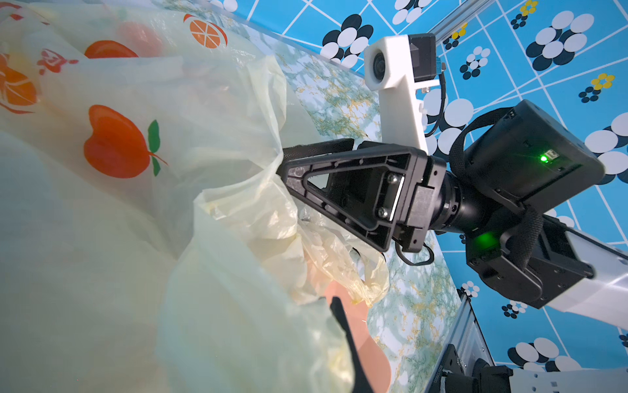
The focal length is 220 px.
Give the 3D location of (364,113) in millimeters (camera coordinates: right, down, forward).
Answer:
(101, -180, 615)

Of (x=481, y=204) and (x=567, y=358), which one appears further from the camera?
(x=567, y=358)

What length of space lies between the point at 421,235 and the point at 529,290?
0.279ft

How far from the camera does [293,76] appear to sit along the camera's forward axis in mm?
452

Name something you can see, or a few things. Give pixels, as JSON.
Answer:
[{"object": "plastic bag", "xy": [136, 204]}]

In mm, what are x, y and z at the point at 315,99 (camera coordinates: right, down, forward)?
(-27, -169, 478)

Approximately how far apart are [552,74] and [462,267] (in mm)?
534

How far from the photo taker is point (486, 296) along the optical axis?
661 millimetres

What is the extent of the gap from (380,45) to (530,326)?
0.82m

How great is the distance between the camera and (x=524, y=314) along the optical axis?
0.61 metres

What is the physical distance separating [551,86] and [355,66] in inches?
19.61

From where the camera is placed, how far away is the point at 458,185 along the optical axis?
7.03 inches

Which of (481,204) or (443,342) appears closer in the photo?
(481,204)

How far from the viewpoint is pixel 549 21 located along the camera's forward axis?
0.52m

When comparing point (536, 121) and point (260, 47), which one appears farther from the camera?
point (260, 47)

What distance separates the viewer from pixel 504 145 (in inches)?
5.93

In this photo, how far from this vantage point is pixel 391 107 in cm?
17.9

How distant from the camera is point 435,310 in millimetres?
537
